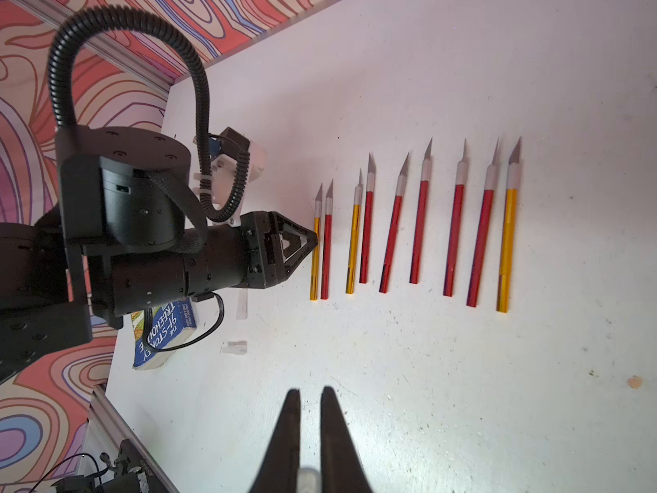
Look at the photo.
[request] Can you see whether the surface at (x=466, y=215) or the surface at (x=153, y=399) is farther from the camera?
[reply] the surface at (x=153, y=399)
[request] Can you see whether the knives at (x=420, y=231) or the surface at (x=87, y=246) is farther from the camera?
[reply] the knives at (x=420, y=231)
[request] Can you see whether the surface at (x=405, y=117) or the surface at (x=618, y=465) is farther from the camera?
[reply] the surface at (x=405, y=117)
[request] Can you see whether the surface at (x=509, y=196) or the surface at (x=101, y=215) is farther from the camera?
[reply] the surface at (x=509, y=196)
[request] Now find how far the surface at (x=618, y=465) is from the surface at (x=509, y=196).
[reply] 7.2 inches
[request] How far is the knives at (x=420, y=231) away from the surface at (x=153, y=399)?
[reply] 21.2 inches
